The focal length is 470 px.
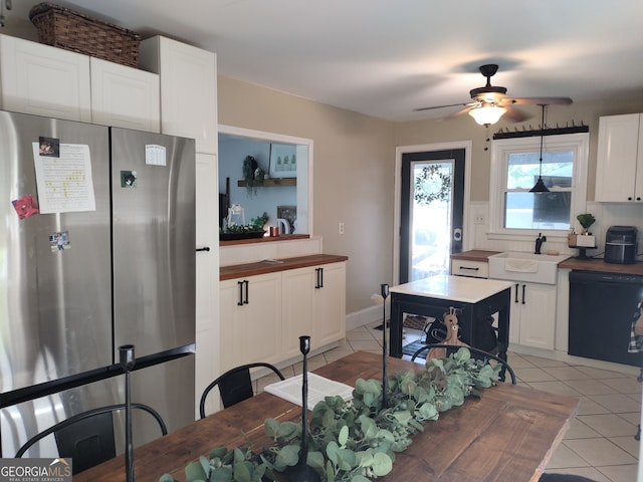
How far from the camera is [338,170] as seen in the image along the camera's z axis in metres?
5.07

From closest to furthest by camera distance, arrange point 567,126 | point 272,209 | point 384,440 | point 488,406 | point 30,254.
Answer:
point 384,440 < point 488,406 < point 30,254 < point 567,126 < point 272,209

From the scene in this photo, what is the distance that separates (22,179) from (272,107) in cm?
261

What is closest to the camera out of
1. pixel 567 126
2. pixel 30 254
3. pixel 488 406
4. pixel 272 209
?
pixel 488 406

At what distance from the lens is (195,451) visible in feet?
4.38

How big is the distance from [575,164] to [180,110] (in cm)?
390

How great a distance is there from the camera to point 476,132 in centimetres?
528

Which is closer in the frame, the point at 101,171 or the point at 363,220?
the point at 101,171

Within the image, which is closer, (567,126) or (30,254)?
(30,254)

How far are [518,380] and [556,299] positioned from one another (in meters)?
0.92

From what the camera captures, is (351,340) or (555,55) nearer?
(555,55)

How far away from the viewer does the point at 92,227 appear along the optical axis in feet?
7.30

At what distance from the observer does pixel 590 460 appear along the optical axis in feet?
8.77

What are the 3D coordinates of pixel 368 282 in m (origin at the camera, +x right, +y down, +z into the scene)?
(0.56, 0.50, 5.62)

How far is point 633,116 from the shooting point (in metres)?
4.14

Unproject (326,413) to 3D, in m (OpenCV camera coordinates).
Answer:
(0.01, 0.48, 1.32)

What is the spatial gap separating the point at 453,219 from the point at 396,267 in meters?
0.96

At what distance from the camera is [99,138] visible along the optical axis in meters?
2.24

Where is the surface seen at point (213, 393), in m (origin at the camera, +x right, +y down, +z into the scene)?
(-0.74, 1.04, 3.21)

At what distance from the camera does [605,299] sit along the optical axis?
401 cm

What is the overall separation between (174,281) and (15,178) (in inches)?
36.6

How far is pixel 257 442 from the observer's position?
54.2 inches

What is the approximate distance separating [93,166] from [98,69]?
591 mm
